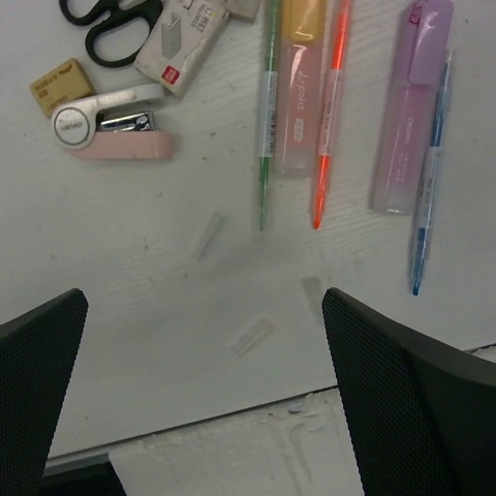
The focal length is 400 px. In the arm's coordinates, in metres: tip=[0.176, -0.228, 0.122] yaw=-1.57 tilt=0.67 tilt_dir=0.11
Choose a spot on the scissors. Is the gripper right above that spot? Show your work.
Scissors: at (149, 16)
Spot straight below the gripper: (222, 256)
Error right in the image ≈ -0.042 m
Error up in the image ≈ 0.143 m
Image right, in the arm's axes = (cos(yaw), sin(yaw)) = (cos(-1.57), sin(-1.57)) = (0.001, -1.000)
Image up, in the arm's axes = (-sin(yaw), cos(yaw)) = (1.000, 0.001)
Move = error right · image right + error up · image up = -0.042 · (0.001, -1.000) + 0.143 · (1.000, 0.001) = (0.143, 0.042) m
Goal = tip + move = (0.176, -0.228) + (0.143, 0.042) = (0.319, -0.186) m
Distance to move = √(0.143² + 0.042²) = 0.149 m
Lined up (within 0.02 m)? 0.149 ≥ 0.02, so no
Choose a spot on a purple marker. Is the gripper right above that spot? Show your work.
Purple marker: at (427, 21)
Spot straight below the gripper: (222, 256)
Error right in the image ≈ 0.111 m
Error up in the image ≈ 0.134 m
Image right, in the arm's axes = (cos(yaw), sin(yaw)) = (cos(-1.57), sin(-1.57)) = (0.001, -1.000)
Image up, in the arm's axes = (-sin(yaw), cos(yaw)) = (1.000, 0.001)
Move = error right · image right + error up · image up = 0.111 · (0.001, -1.000) + 0.134 · (1.000, 0.001) = (0.134, -0.111) m
Goal = tip + move = (0.176, -0.228) + (0.134, -0.111) = (0.310, -0.339) m
Distance to move = √(0.134² + (-0.111)²) = 0.174 m
Lined up (within 0.02 m)? 0.174 ≥ 0.02, so no
